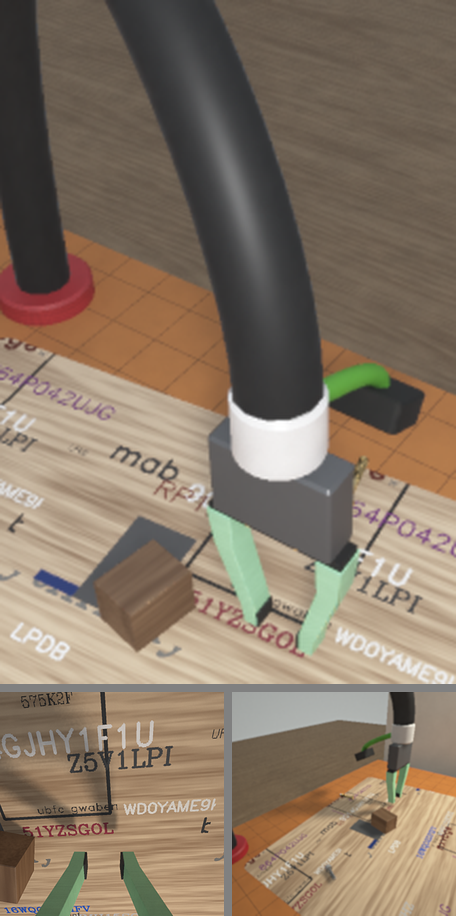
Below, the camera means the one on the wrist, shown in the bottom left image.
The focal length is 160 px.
Taking depth into account, what's the distance between the block seen at (2,866) and the surface at (98,740)? (Unit: inches) -> The distance is about 5.2 inches.
Looking at this photo, what's the depth of the block seen at (2,866)? (Unit: inches) -> The camera is 4.9 inches from the block seen at (2,866).
What's farther from the viewpoint: the surface at (55,879) or the surface at (137,828)? -> The surface at (55,879) sits farther back.
What's the straight distance from the surface at (20,700) over to the surface at (55,879)? (Unit: inches) -> Looks like 7.4 inches.
Measure the straight-line distance from the surface at (204,767) to the surface at (137,828). (Unit: inches) -> Estimated: 3.1 inches.
Check whether the surface at (52,786) lies at a greater depth than the surface at (33,907). Yes or no? -> no
Quick one: depth of the surface at (204,767)? (Unit: inches) -> About 5.4 inches.
